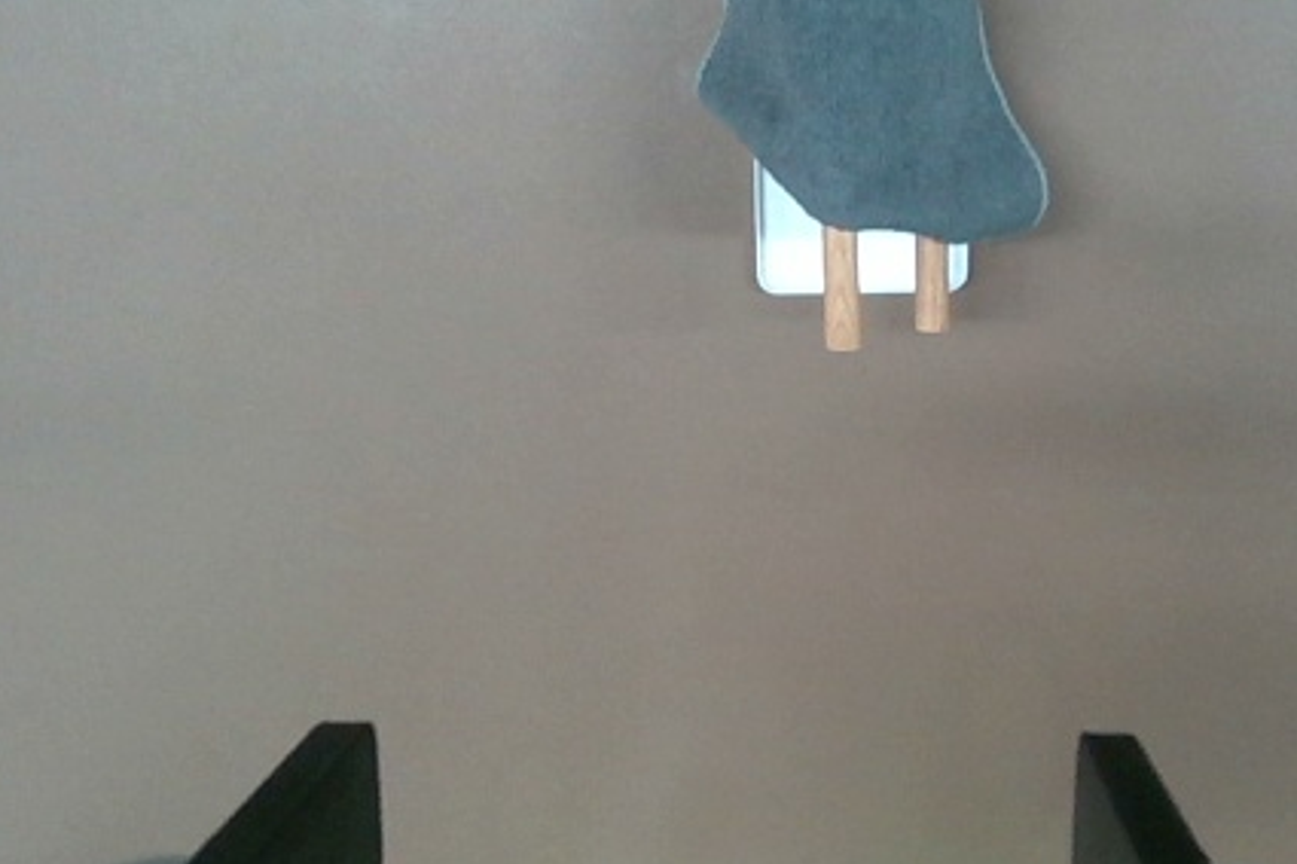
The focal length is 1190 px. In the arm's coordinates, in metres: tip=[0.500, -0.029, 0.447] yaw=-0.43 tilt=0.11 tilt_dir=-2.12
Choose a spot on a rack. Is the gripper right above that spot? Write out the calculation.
Rack: at (840, 312)
Where the gripper would land: (797, 297)
Gap right in the picture: about 0.020 m
Gap up in the picture: about 0.014 m
Picture right, in the arm's axes = (cos(yaw), sin(yaw)) = (cos(-0.43), sin(-0.43)) = (0.909, -0.417)
Picture up, in the arm's axes = (-sin(yaw), cos(yaw)) = (0.417, 0.909)
Move = gap right * picture right + gap up * picture up = 0.020 * (0.909, -0.417) + 0.014 * (0.417, 0.909) = (0.024, 0.004) m
New position = tip + move = (0.500, -0.029) + (0.024, 0.004) = (0.524, -0.025) m
Length of the move = sqrt(0.024^2 + 0.004^2) = 0.024 m
Lined up (within 0.02 m)? 0.024 >= 0.02, so no
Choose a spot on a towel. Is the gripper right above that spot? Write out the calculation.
Towel: at (871, 93)
Where the gripper would land: (797, 297)
Gap right in the picture: about 0.033 m
Gap up in the picture: about 0.100 m
Picture right, in the arm's axes = (cos(yaw), sin(yaw)) = (cos(-0.43), sin(-0.43)) = (0.909, -0.417)
Picture up, in the arm's axes = (-sin(yaw), cos(yaw)) = (0.417, 0.909)
Move = gap right * picture right + gap up * picture up = 0.033 * (0.909, -0.417) + 0.100 * (0.417, 0.909) = (0.072, 0.077) m
New position = tip + move = (0.500, -0.029) + (0.072, 0.077) = (0.572, 0.048) m
Length of the move = sqrt(0.072^2 + 0.077^2) = 0.105 m
Lined up (within 0.02 m)? 0.105 >= 0.02, so no
